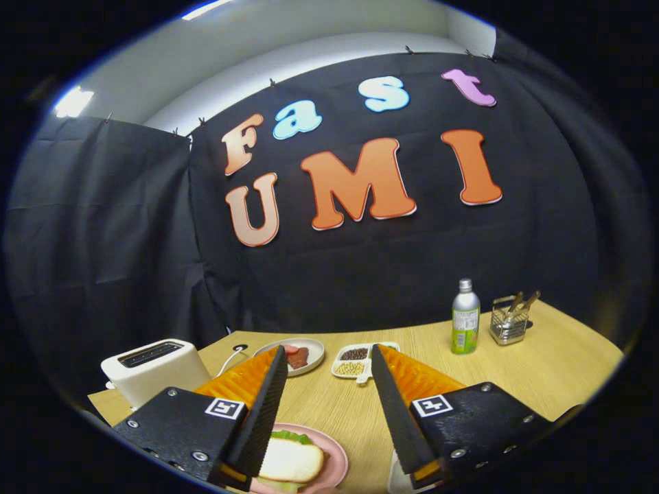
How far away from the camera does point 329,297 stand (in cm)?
82.7

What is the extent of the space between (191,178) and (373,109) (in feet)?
3.530

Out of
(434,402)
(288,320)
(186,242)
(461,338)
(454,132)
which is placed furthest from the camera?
(186,242)

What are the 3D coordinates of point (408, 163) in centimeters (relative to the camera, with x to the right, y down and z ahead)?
(26.2, -32.4, 67.9)

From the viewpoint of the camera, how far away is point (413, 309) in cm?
70.6

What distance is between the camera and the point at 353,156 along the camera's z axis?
2.453ft

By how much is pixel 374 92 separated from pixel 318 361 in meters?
1.071

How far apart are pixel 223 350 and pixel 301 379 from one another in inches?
14.55

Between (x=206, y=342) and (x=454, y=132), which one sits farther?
(x=206, y=342)

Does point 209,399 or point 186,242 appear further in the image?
point 186,242

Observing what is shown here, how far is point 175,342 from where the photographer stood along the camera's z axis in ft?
1.106

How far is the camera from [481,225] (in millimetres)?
608

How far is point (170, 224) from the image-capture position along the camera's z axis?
0.981 m

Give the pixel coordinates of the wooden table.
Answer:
(543, 370)

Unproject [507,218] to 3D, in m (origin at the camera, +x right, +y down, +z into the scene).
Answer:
(0.588, -0.116, 0.570)

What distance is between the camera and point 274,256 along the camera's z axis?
91.5 cm

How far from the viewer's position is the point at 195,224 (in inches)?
43.87

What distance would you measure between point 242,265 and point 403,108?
3.421ft
